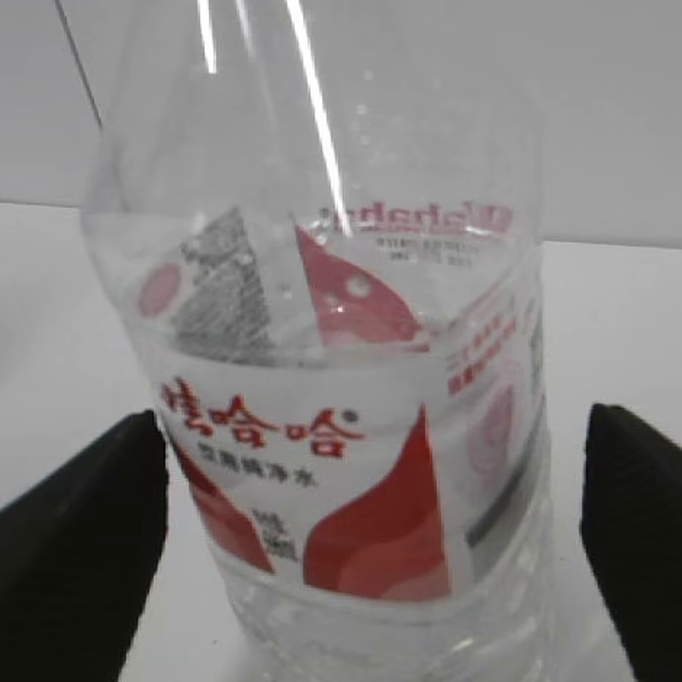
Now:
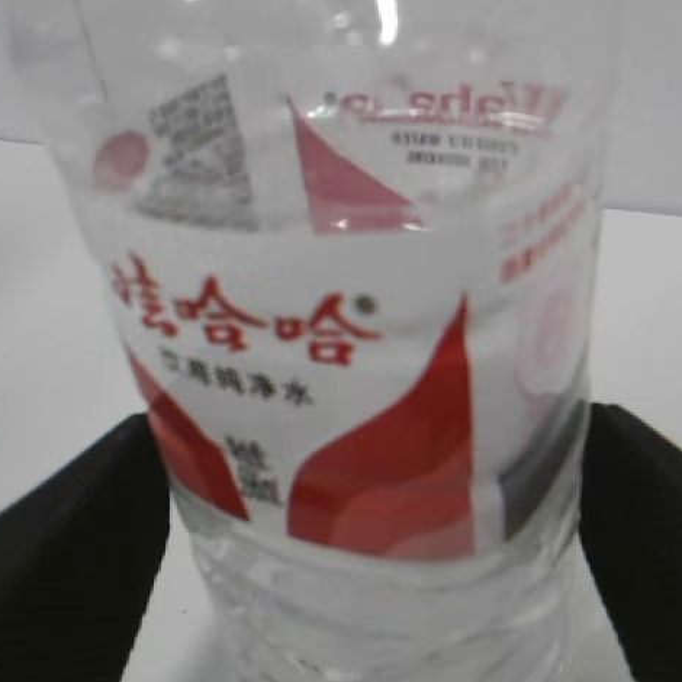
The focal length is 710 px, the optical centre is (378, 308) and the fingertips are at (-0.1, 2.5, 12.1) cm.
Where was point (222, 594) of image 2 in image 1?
[253, 630]
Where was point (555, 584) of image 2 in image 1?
[533, 606]
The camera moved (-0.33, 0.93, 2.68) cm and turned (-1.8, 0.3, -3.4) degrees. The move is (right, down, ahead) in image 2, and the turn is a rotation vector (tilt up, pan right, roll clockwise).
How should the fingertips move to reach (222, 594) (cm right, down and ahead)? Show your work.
In image 1: (253, 630)
Lens distortion: small, but the parallax is too slight for a reliable depth
Depth by eye ≈ 11.7 cm
Right of the camera = (x - centre x) * depth / focal length = (222 - 378) * 11.7 / 710 = -2.6 cm
Down from the camera = (y - centre y) * depth / focal length = (594 - 308) * 11.7 / 710 = 4.7 cm
From the fingertips = (right, down, depth) - fingertips = (-2.6, 4.7, 11.7) - (-0.1, 2.5, 12.1) = (-2.5, 2.2, -0.4) cm
If I closed now, would that point be between the fingertips? maybe
